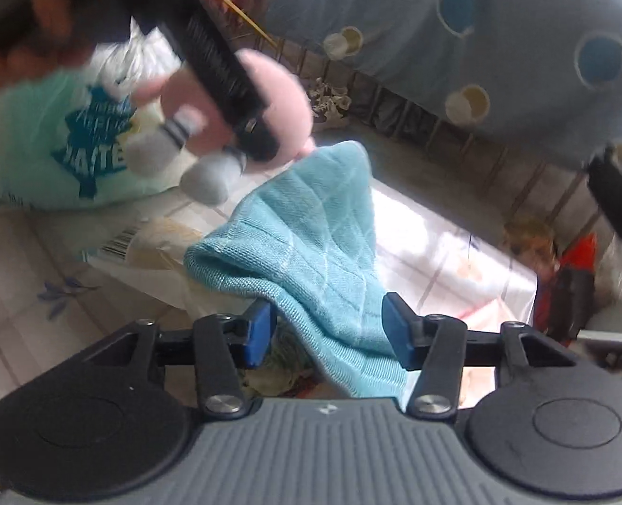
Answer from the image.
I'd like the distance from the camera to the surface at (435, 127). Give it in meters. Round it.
1.31 m
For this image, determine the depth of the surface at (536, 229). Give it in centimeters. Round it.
101 cm
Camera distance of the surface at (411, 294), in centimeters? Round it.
30 cm
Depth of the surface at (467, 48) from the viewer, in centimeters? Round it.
101 cm
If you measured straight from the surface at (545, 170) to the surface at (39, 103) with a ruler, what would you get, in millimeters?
1424 mm
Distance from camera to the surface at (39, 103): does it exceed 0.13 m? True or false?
true
